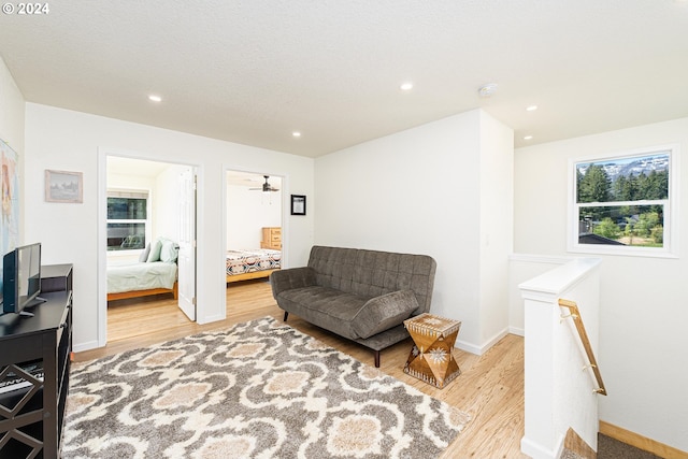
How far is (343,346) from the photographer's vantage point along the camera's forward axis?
3088mm

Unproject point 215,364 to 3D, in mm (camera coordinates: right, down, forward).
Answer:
(-1184, 1248, 2662)

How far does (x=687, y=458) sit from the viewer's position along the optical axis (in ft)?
9.02

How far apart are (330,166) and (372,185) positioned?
3.42 ft

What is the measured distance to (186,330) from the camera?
3.54m

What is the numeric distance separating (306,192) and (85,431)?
3.86 metres

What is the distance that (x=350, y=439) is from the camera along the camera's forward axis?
176 cm

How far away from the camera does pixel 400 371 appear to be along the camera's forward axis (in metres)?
2.59

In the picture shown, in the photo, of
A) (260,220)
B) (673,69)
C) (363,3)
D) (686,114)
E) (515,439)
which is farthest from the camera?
(260,220)

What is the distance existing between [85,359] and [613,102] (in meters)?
5.62

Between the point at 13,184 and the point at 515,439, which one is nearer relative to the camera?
the point at 515,439

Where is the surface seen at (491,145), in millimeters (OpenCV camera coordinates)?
(1570, -891, 3068)

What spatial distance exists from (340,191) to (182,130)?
227 cm

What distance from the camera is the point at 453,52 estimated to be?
194cm

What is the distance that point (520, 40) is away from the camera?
181 centimetres

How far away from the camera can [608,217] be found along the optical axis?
3654 mm

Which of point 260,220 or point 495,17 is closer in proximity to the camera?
point 495,17

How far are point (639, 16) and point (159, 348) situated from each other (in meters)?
4.51

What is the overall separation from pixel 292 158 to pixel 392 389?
373 centimetres

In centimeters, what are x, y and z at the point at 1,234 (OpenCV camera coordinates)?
(-228, 4, 192)

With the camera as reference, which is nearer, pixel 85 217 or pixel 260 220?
pixel 85 217

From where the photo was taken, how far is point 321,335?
335 cm

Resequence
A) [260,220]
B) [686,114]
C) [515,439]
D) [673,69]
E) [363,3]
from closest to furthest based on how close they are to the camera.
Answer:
[363,3], [515,439], [673,69], [686,114], [260,220]
